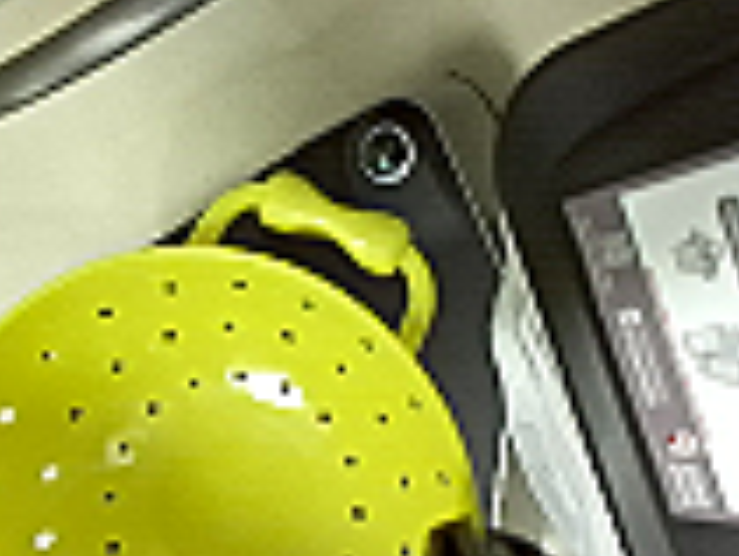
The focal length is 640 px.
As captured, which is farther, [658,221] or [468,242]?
[468,242]

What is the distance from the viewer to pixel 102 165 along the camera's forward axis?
887 millimetres

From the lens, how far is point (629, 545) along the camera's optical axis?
174 millimetres

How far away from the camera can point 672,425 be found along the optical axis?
15.5 cm

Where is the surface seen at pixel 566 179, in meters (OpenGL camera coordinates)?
(0.050, 0.025, -0.160)

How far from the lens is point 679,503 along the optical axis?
0.160m

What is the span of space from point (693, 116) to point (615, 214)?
0.027 meters

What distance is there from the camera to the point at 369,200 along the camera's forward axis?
2.019 ft

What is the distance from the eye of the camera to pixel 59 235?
0.929 m

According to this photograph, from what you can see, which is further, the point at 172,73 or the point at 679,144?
the point at 172,73

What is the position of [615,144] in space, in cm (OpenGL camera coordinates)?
(5.8, 3.2, -14.9)

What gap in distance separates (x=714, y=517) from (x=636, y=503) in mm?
19

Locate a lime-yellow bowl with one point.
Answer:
(186, 446)

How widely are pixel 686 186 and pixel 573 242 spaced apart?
31mm

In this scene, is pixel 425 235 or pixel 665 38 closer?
pixel 665 38

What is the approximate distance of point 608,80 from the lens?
0.155 metres

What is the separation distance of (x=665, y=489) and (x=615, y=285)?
55 millimetres

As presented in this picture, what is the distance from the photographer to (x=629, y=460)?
6.48 inches
